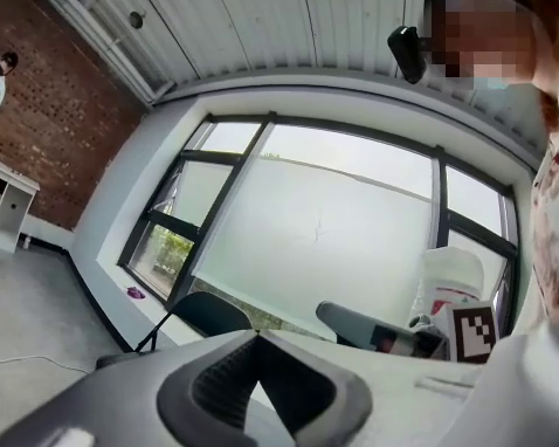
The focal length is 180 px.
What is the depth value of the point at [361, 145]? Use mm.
Looks like 1500 millimetres.
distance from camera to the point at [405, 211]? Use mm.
Its depth is about 1204 millimetres.
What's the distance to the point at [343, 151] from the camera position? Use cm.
That's 151.0 centimetres.
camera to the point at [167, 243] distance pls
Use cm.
I'd estimate 157.9 centimetres.
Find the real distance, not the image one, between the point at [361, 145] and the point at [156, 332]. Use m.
roughly 1.994 metres
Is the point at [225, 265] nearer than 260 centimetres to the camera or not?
yes
